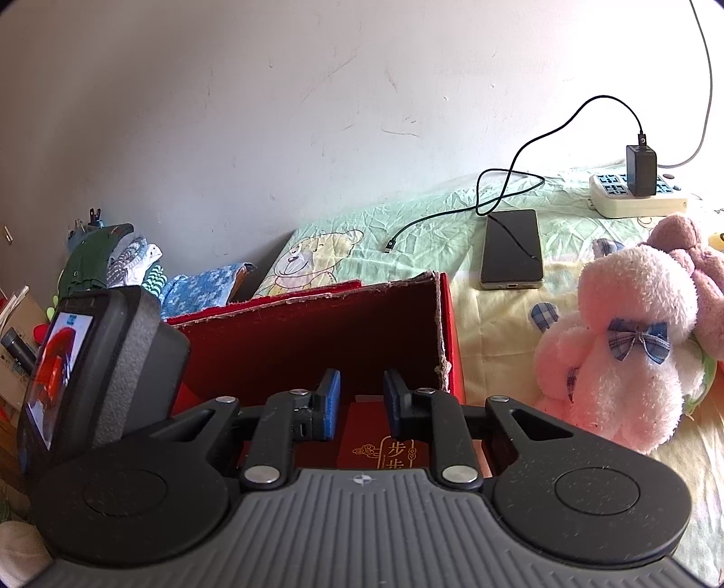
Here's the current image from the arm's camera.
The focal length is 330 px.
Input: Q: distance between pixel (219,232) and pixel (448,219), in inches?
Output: About 18.9 inches.
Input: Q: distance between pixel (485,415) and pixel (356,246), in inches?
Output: About 16.9 inches.
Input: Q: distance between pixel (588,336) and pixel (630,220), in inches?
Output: About 12.3 inches.
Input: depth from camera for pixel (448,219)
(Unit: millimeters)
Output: About 477 millimeters.
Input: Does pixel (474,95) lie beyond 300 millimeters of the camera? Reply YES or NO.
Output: YES.
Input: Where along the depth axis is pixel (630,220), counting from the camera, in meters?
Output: Looks like 0.340 meters.
